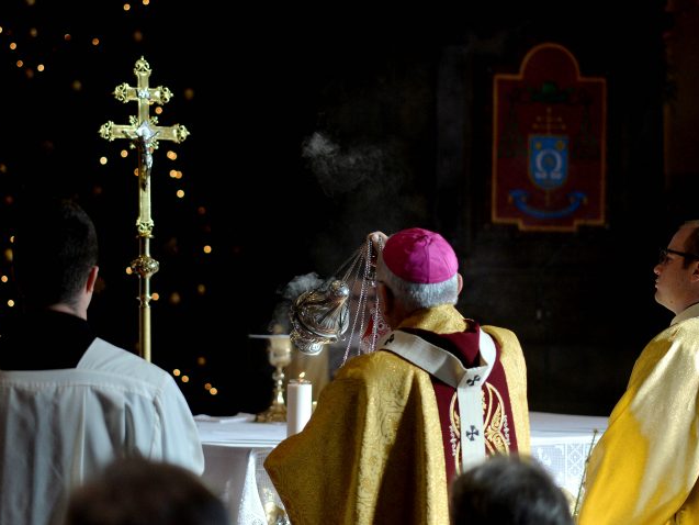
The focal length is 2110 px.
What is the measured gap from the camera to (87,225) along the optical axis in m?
4.01

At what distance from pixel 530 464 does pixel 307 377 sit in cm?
631

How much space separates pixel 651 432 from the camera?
19.6 feet

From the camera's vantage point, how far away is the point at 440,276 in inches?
211

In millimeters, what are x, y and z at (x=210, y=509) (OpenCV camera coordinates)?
(-170, 301, 2576)

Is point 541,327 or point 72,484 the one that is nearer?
point 72,484

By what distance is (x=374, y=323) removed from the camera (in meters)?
6.60

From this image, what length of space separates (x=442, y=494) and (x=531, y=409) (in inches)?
314

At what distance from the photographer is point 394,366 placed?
17.1 ft

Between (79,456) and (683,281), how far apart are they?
9.04 feet

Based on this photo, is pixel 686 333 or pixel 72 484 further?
pixel 686 333

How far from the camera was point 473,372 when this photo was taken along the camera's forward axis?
536 centimetres

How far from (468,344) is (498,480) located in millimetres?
2464

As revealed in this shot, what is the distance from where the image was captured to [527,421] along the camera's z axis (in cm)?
576

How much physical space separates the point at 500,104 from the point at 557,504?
10.6 m

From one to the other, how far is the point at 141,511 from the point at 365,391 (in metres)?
2.65

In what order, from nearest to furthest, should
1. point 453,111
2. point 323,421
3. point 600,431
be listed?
point 323,421
point 600,431
point 453,111

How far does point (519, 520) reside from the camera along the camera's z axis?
9.13ft

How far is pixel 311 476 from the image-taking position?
5.22 meters

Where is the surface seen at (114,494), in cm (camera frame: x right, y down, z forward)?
(-28, 27, 250)

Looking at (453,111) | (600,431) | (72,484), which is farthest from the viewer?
(453,111)

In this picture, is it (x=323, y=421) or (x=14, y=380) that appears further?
(x=323, y=421)

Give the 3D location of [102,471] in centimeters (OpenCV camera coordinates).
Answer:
(-30, 26, 260)
